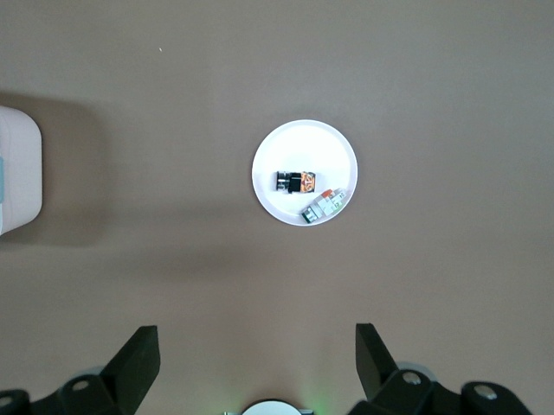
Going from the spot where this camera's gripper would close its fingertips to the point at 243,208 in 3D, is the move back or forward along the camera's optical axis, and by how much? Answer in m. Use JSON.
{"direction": "forward", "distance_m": 0.442}

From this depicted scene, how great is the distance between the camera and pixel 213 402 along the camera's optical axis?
2.207 ft

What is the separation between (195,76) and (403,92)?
36.0 cm

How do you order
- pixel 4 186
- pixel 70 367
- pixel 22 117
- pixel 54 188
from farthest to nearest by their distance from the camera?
pixel 70 367 > pixel 54 188 > pixel 22 117 > pixel 4 186

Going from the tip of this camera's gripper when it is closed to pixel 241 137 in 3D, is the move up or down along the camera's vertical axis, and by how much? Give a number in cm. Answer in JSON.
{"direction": "up", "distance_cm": 18.5}

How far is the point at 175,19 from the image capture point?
0.545m

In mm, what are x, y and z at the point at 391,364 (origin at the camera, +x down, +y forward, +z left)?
(54, 115, -39)

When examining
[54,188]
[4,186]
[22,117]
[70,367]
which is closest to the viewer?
[4,186]

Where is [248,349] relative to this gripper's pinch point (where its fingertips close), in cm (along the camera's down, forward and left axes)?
(21.7, 49.1, 5.0)

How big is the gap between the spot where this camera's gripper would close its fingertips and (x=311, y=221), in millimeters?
431

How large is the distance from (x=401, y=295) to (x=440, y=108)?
0.353 meters

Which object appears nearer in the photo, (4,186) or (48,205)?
(4,186)

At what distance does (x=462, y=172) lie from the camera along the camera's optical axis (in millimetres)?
609

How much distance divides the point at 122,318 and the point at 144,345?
57.7cm

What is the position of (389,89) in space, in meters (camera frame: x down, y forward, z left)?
(-0.207, 0.578, -0.191)

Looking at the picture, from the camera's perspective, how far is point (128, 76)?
558 millimetres

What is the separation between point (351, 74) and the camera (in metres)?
0.572

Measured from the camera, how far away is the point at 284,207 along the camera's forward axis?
60.7cm

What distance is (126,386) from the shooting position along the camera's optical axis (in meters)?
0.119

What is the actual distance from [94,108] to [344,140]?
429mm

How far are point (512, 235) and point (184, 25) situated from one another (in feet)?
2.302

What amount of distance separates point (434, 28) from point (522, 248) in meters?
0.440

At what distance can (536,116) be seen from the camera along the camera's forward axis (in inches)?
23.41

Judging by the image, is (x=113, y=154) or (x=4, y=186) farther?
(x=113, y=154)

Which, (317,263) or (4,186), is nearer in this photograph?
(4,186)

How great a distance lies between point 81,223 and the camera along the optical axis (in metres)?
0.599

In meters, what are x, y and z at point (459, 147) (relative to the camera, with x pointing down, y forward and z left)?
(-0.111, 0.600, -0.325)
